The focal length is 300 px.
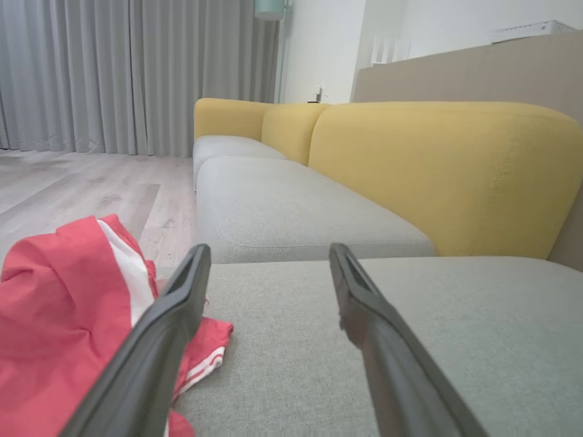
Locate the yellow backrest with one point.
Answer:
(446,170)

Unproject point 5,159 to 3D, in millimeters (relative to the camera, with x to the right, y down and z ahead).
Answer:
(-2596, -541, 2454)

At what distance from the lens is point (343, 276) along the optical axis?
9.1 centimetres

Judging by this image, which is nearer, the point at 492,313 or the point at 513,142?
the point at 492,313

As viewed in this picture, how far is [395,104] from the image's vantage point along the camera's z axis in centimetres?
111.6

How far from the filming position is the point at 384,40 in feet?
5.97

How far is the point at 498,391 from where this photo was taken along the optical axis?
26.1cm

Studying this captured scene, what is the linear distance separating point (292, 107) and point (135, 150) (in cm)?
219.0

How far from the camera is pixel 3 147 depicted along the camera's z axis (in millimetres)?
2859

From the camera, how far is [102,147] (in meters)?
3.19

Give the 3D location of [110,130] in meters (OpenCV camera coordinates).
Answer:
(-1.996, -0.983, 3.160)

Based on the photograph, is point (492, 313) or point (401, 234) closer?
point (492, 313)

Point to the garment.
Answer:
[33, 334]

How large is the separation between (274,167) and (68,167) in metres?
2.13

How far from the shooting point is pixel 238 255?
23.89 inches

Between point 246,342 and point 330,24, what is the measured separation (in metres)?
2.44

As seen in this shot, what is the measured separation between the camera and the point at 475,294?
1.380ft

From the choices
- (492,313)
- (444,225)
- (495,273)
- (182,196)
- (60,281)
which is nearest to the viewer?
(60,281)

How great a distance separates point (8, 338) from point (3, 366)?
1.6 centimetres
